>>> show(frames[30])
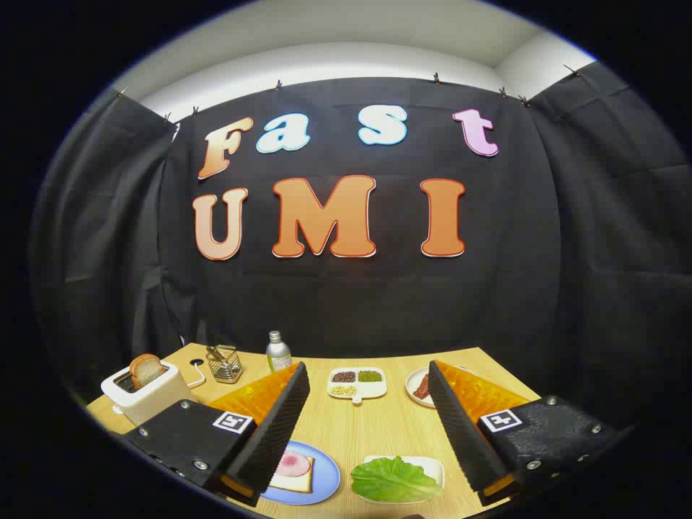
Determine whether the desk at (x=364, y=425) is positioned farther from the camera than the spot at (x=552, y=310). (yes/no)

No.

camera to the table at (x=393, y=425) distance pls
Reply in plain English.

Somewhere near 15.0 inches.

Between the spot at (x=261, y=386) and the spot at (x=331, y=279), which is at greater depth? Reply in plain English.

The spot at (x=331, y=279) is further.

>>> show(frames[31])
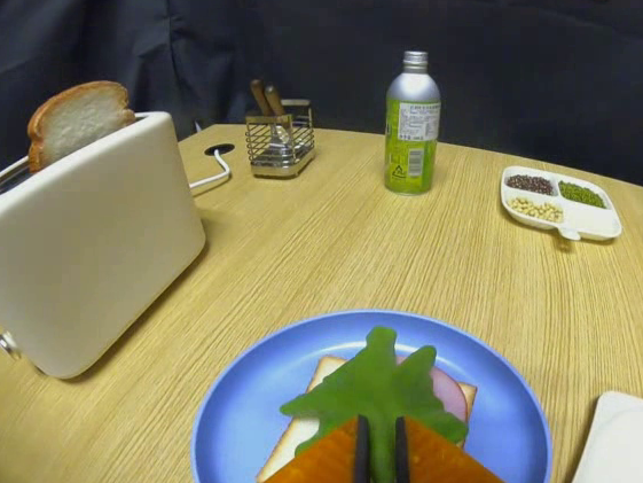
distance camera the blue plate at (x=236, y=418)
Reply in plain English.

Looks like 8.0 inches.

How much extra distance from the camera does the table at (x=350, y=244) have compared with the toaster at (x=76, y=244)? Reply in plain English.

The table at (x=350, y=244) sits 6.2 inches further back.

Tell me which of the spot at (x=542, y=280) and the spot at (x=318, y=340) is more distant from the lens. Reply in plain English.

I think the spot at (x=542, y=280).

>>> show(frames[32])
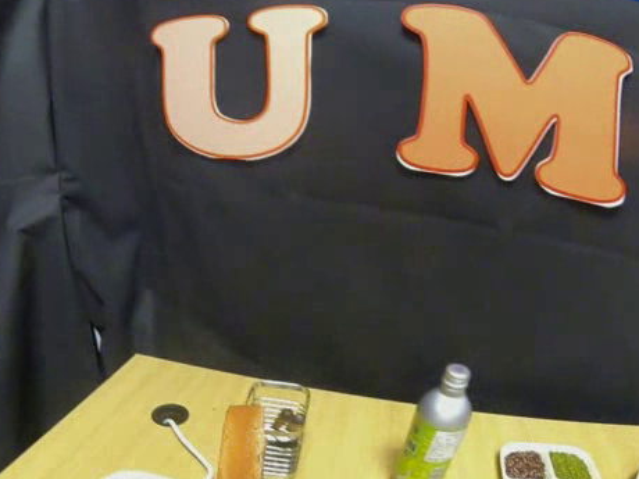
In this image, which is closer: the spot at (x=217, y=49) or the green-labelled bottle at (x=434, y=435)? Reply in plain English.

The green-labelled bottle at (x=434, y=435).

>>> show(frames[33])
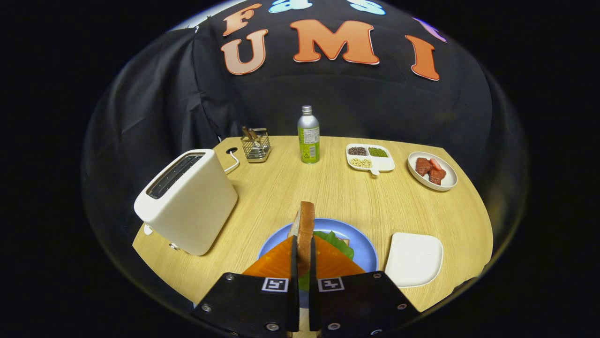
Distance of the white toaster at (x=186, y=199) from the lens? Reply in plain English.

7.9 inches from the camera.

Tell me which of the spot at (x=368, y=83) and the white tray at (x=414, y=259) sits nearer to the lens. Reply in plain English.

It looks like the white tray at (x=414, y=259) is nearer.

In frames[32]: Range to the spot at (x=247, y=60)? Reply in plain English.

Maybe 28.7 inches.

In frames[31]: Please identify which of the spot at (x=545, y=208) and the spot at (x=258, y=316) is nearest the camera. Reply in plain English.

The spot at (x=258, y=316), it seems.

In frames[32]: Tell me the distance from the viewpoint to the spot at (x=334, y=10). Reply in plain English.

I'd estimate 26.1 inches.

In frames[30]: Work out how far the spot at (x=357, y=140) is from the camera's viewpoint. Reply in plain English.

I'd say 30.5 inches.

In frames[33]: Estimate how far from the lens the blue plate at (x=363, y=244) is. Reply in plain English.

Around 9.4 inches.

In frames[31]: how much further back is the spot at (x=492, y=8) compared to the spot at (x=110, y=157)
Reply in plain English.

10.1 inches.

